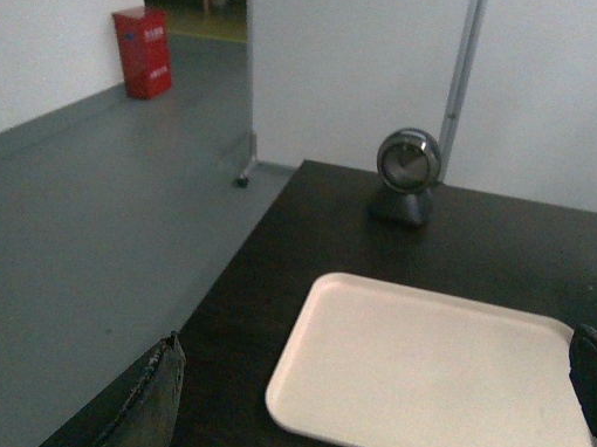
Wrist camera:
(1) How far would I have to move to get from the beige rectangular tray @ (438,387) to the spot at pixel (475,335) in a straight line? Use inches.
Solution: 3.6 inches
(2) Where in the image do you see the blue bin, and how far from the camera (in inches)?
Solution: I can't see the blue bin here.
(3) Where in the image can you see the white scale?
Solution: I can't find the white scale in this picture.
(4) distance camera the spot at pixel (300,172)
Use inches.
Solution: 32.1 inches
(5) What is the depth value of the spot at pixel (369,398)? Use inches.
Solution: 16.8 inches
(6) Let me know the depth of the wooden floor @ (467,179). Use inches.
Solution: I can't answer that: there isn't a wooden floor in the photo.
